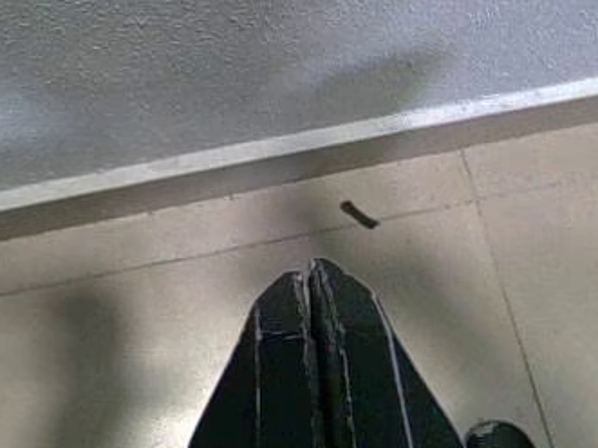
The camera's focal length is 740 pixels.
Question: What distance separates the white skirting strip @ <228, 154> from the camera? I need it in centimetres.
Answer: 59.8 cm

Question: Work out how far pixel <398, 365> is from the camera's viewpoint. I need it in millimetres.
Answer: 84 mm

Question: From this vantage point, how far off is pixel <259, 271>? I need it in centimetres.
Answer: 69.4 cm

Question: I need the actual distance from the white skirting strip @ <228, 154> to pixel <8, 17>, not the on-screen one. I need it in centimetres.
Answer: 28.9 cm

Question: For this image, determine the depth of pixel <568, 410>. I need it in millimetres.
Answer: 707 mm

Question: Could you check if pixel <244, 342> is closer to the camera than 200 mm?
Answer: Yes

